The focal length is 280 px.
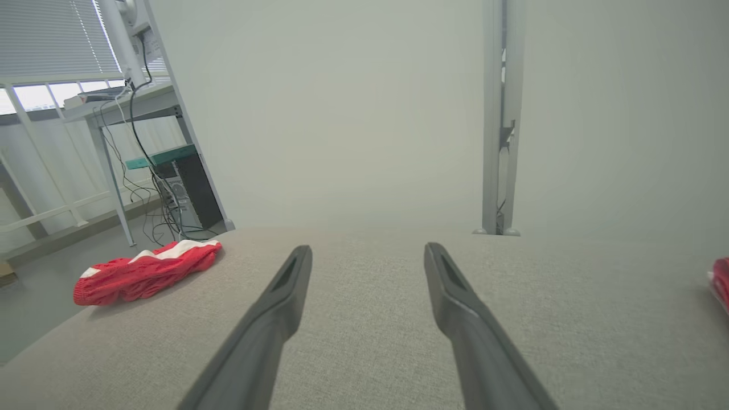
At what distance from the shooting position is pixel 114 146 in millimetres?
1985

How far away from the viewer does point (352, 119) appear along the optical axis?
73.8 cm

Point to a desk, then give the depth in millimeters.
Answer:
(114, 102), 1148 millimeters

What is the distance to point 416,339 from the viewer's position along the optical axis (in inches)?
10.08

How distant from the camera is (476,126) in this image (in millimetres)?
627

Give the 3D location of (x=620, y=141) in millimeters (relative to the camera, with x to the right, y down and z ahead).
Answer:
(497, -165, 526)

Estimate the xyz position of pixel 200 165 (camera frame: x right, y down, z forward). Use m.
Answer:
(-1.056, -0.393, 1.807)

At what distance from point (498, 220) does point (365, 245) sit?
1.387 ft

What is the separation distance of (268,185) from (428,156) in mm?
554

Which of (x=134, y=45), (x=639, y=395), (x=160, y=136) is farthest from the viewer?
(x=160, y=136)

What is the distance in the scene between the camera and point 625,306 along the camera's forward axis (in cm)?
25.4

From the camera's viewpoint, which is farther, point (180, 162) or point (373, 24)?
point (180, 162)

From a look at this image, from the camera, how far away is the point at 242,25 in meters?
0.75

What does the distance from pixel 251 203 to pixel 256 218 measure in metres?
0.06

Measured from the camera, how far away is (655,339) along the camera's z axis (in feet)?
0.71

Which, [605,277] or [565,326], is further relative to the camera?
[605,277]

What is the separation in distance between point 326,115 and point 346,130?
0.229 ft

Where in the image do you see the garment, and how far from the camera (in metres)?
(143, 273), 0.386 metres

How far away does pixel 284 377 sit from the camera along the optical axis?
24.4 cm
